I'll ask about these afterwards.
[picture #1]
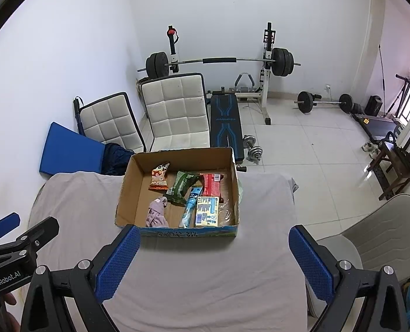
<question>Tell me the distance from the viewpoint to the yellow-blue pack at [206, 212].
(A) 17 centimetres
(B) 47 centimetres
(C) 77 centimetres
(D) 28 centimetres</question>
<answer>B</answer>
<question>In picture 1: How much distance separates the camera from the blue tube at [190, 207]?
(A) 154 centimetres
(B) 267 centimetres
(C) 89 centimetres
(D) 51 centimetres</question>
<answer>D</answer>
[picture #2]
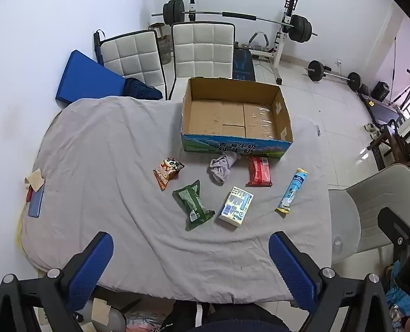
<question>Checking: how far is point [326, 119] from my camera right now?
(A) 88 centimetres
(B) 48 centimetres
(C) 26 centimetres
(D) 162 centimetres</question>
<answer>D</answer>
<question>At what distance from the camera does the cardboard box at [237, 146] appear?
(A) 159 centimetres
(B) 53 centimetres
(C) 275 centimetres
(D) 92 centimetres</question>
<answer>B</answer>
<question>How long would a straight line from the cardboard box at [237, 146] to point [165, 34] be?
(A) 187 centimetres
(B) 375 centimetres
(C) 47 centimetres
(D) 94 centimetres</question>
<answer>A</answer>
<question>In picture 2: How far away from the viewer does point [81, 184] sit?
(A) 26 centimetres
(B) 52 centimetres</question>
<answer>B</answer>
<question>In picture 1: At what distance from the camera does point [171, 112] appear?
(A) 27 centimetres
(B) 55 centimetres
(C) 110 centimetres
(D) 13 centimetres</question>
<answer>C</answer>
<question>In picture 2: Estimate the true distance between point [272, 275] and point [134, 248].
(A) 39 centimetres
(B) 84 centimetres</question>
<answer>A</answer>
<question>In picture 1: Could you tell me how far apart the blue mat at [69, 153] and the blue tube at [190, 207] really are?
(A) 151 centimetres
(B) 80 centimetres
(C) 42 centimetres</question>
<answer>B</answer>
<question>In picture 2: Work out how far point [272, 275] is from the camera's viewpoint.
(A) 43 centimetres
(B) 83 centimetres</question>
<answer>A</answer>
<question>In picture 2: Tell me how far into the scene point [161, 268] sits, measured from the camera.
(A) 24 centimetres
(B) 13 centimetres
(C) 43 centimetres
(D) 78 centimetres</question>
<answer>C</answer>
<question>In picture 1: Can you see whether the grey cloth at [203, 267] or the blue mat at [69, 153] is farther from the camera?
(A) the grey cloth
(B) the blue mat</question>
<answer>B</answer>
